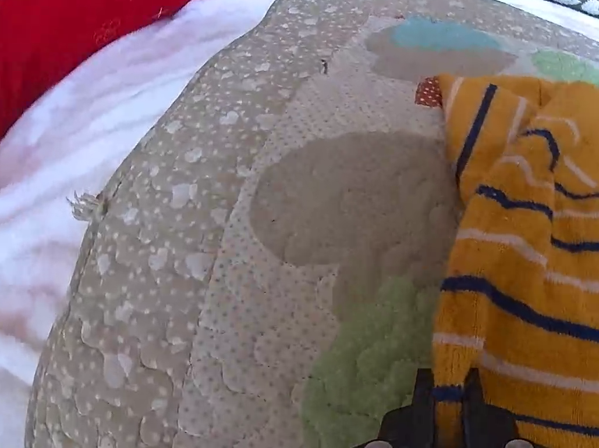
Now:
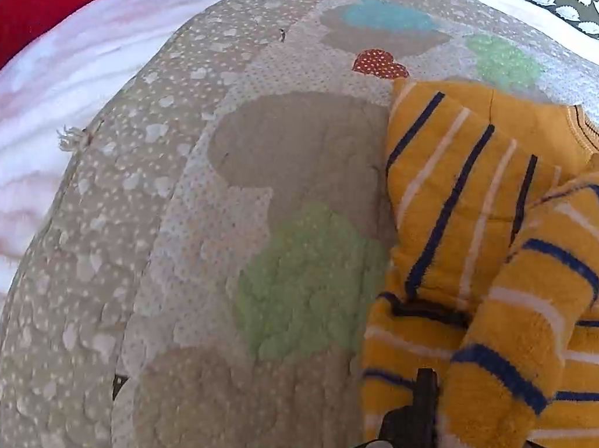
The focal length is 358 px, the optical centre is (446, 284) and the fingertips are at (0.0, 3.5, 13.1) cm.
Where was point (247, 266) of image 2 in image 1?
[317, 369]
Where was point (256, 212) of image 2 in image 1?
[319, 296]
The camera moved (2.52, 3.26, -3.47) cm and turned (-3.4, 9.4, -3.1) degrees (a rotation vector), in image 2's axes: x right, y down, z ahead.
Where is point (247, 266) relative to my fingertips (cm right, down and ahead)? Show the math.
In image 1: (317, 369)
Lens distortion: too large to triangulate
Estimated depth ~ 16.2 cm
Right of the camera ~ -10.1 cm
Down from the camera ~ -0.9 cm
From the fingertips = (right, down, depth) - fingertips = (-10.1, -0.9, 16.2) - (0.0, 3.5, 13.1) = (-10.1, -4.4, 3.1) cm
Would closing now pinch that exact spot? no
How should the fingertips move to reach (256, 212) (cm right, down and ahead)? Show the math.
In image 1: (319, 296)
Lens distortion: too large to triangulate
Estimated depth ~ 17.3 cm
Right of the camera ~ -10.4 cm
Down from the camera ~ -3.9 cm
From the fingertips = (right, down, depth) - fingertips = (-10.4, -3.9, 17.3) - (0.0, 3.5, 13.1) = (-10.4, -7.4, 4.2) cm
Would closing now pinch that exact spot? no
